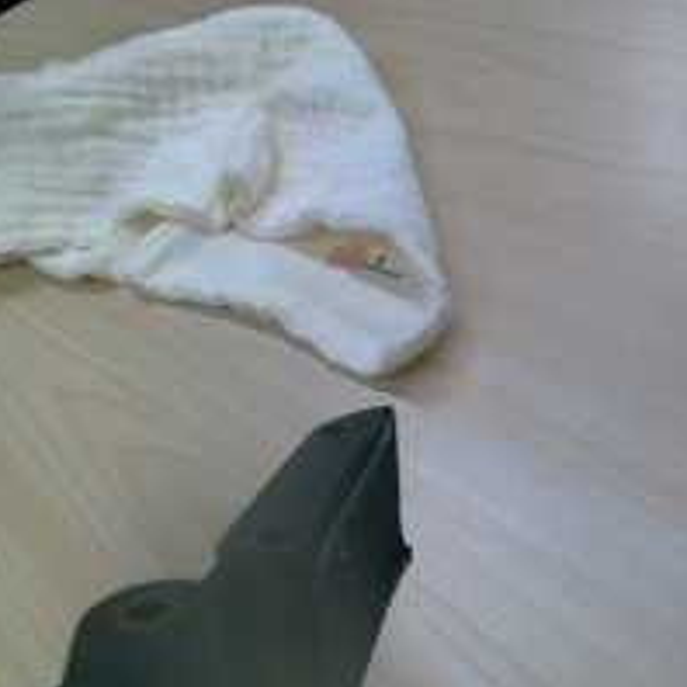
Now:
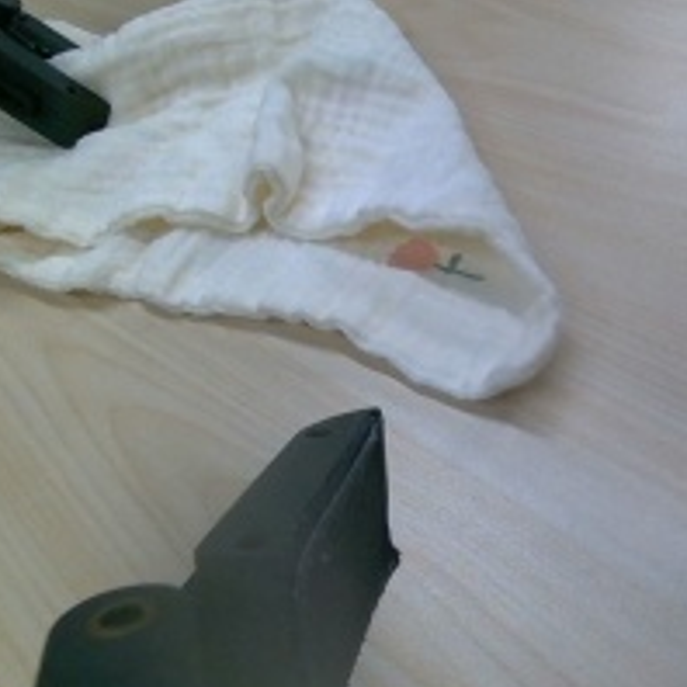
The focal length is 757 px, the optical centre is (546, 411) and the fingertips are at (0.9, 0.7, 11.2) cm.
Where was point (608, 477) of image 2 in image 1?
[585, 495]
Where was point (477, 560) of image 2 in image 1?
[464, 579]
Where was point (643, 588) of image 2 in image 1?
[620, 600]
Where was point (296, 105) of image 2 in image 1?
[272, 127]
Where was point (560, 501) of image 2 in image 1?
[542, 521]
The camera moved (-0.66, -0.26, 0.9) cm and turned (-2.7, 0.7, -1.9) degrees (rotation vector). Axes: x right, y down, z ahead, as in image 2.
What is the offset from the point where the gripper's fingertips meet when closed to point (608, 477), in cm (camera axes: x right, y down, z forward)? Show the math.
Same point in image 1: (585, 495)
Lens distortion: small
Without the rotation = (585, 495) rotated by (2.7, -0.7, 1.9) degrees = (573, 460)
Disparity in x = 573 − 608 = -35 px
Pixels from centre = 573 − 546 = 27 px
Depth = (focal length × move right − pixels from centre × move ahead) / disparity = (757 × (-0.66) − 27 × 0.9) / (-35) = (-499.62 − 24.3) / (-35) = -523.92 / (-35) = 15.0 cm
Right of the camera = (x − centre x) × depth / focal length = (608 − 546) × 15.0 / 757 = 1.2 cm
Down from the camera = (y − centre y) × depth / focal length = (477 − 411) × 15.0 / 757 = 1.3 cm
Offset = (right, down, depth) − fingertips = (1.2, 1.3, 15.0) − (0.9, 0.7, 11.2) = (0.3, 0.6, 3.8) cm
Between the fingers? no
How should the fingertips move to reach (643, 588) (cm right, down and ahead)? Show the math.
Same point in image 1: (620, 600)
Lens distortion: small
Without the rotation = (620, 600) rotated by (2.7, -0.7, 1.9) degrees = (604, 565)
Disparity in x = 604 − 643 = -39 px
Pixels from centre = 604 − 546 = 58 px
Depth = (focal length × move right − pixels from centre × move ahead) / disparity = (757 × (-0.66) − 58 × 0.9) / (-39) = (-499.62 − 52.2) / (-39) = -551.82 / (-39) = 14.1 cm
Right of the camera = (x − centre x) × depth / focal length = (643 − 546) × 14.1 / 757 = 1.8 cm
Down from the camera = (y − centre y) × depth / focal length = (588 − 411) × 14.1 / 757 = 3.3 cm
Offset = (right, down, depth) − fingertips = (1.8, 3.3, 14.1) − (0.9, 0.7, 11.2) = (0.9, 2.6, 2.9) cm
Between the fingers? no
